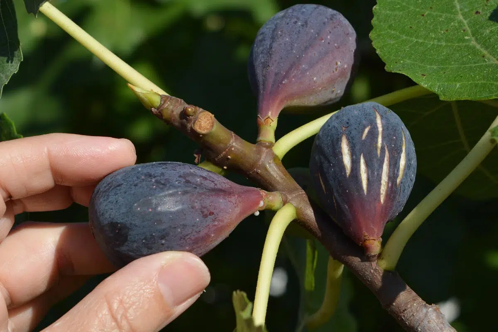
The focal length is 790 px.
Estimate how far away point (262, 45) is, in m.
0.292
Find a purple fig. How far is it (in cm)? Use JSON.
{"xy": [166, 209], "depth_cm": 24.9}
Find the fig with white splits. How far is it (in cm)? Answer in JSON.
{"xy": [363, 170], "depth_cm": 25.0}
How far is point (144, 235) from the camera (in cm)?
25.1
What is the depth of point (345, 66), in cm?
29.6
